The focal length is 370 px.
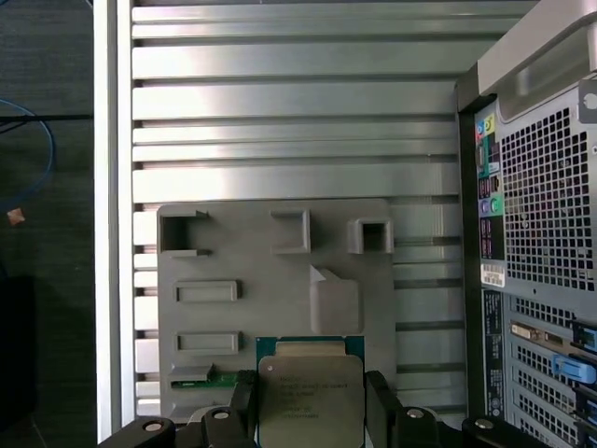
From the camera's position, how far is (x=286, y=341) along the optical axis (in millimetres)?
160

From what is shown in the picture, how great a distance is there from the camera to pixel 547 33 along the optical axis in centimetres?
21.9

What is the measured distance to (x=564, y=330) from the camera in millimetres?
244

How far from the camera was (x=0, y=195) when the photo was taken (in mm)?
1185

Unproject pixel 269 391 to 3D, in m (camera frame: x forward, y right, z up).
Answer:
(0.143, -0.012, -0.063)

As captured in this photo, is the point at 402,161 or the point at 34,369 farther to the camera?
the point at 34,369

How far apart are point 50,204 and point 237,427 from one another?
1354 mm

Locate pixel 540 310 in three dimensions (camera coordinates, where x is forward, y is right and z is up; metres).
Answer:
(0.277, 0.183, -0.062)

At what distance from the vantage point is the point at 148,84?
0.35m

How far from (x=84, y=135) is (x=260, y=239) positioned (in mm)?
1130

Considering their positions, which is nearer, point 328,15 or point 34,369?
point 328,15

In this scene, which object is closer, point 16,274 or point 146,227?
point 146,227

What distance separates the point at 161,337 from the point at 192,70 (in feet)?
0.83

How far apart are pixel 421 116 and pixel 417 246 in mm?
126

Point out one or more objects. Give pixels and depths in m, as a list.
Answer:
- cpu (312, 397): 0.143 m

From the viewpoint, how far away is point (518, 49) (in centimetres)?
24.7

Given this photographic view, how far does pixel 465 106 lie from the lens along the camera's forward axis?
32.4cm

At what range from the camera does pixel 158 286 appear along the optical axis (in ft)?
1.11
